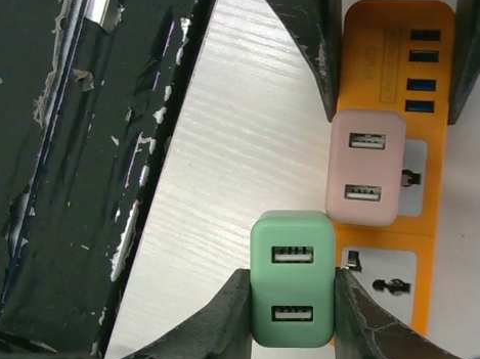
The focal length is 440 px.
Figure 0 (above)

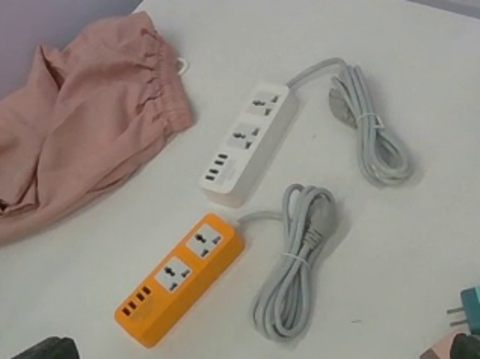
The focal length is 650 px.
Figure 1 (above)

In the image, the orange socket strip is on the left.
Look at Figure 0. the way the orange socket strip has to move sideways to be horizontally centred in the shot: left.
